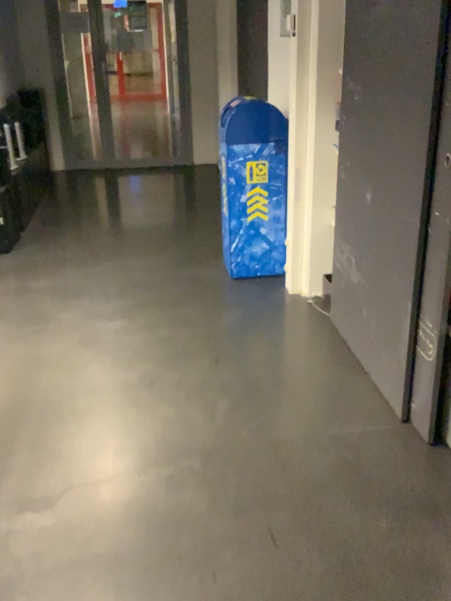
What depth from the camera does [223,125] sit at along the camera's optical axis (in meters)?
3.92

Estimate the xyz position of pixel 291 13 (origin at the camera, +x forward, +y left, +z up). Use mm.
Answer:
(3471, -344, 1492)

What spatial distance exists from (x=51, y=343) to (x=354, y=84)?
1928mm

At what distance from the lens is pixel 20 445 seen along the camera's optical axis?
2578mm

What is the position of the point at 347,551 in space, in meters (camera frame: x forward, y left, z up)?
(2.01, -0.37, -0.76)

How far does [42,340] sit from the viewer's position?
3.46 meters

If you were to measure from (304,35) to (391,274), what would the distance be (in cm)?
146

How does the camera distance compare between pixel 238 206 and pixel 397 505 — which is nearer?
pixel 397 505

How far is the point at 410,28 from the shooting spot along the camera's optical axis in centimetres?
231

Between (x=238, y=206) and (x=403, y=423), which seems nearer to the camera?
(x=403, y=423)

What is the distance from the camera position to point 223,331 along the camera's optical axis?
3.53 m

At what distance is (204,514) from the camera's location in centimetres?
219

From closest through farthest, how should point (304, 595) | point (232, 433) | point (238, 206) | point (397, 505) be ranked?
point (304, 595)
point (397, 505)
point (232, 433)
point (238, 206)

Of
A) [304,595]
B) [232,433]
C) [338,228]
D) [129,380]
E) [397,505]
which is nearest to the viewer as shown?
[304,595]

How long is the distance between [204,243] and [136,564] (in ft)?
10.3

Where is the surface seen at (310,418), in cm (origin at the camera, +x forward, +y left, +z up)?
(272, -35, -48)

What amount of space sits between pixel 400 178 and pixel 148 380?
1.41m

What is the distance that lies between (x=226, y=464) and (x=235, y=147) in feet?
6.98

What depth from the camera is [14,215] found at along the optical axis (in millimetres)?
4887

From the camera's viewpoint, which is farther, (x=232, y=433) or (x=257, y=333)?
(x=257, y=333)

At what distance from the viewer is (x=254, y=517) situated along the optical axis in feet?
7.12

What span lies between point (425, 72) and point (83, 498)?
1849mm

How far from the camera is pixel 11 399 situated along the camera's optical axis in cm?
291
